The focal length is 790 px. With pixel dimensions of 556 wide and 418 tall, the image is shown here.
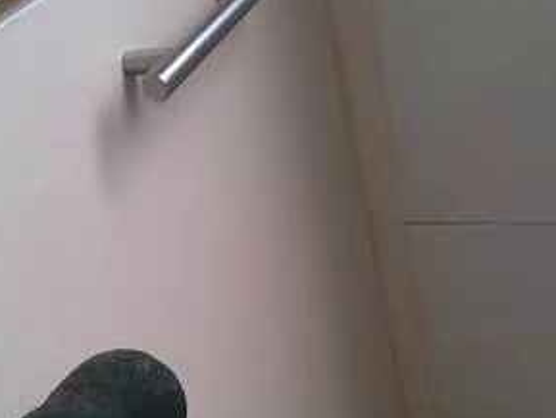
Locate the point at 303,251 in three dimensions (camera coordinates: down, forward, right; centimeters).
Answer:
(2.8, 49.9, 1.6)

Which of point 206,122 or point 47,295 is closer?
point 47,295

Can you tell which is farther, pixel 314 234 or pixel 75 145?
pixel 314 234

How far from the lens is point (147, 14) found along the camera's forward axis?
0.333m

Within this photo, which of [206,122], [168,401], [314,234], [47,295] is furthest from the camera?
[314,234]

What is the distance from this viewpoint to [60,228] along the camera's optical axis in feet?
0.912

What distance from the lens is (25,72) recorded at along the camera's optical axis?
0.265m

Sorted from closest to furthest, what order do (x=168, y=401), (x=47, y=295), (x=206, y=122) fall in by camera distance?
(x=168, y=401), (x=47, y=295), (x=206, y=122)

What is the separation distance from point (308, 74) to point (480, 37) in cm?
11.8

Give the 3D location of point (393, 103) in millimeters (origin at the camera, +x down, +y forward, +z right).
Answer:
(-75, 571, 83)

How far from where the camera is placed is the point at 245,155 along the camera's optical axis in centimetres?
41.9

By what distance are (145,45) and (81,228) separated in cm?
8.5

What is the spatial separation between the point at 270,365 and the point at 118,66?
21.0 centimetres

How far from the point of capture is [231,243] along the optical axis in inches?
15.94

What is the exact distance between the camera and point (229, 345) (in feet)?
1.319

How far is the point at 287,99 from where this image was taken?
0.473 m

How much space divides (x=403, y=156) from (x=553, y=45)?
0.136m

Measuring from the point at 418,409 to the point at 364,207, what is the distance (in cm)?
25.0

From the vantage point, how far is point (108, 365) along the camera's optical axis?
0.309ft

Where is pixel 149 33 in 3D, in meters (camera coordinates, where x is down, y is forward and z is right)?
(-0.070, 0.334, -0.052)

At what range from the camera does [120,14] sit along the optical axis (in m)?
0.316

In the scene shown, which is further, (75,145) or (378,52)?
(378,52)

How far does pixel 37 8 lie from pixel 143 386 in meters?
0.209
